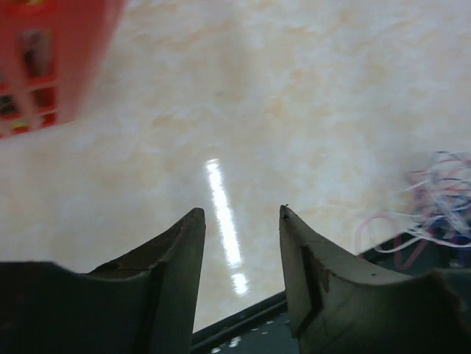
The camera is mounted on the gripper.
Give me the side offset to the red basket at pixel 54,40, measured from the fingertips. Left 2.2 in.
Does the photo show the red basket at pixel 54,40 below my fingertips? No.
